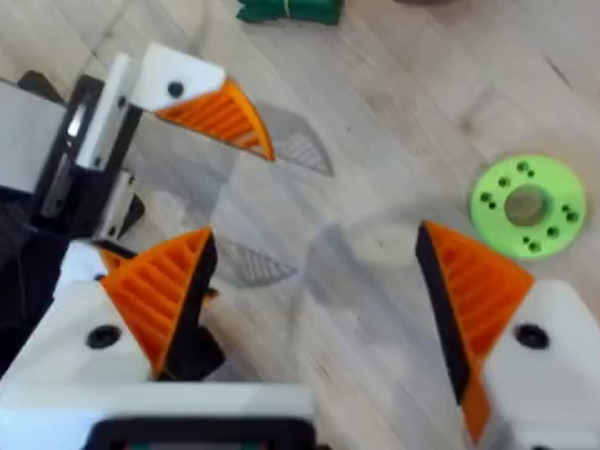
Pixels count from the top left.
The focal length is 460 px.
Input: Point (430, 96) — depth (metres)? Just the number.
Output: 0.411
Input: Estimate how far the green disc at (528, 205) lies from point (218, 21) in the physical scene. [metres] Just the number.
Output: 0.339
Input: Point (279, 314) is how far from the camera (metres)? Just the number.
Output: 0.457
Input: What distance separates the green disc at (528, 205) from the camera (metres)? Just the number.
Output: 0.397
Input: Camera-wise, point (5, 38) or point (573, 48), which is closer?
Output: point (573, 48)
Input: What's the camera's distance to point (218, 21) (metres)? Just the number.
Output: 0.451
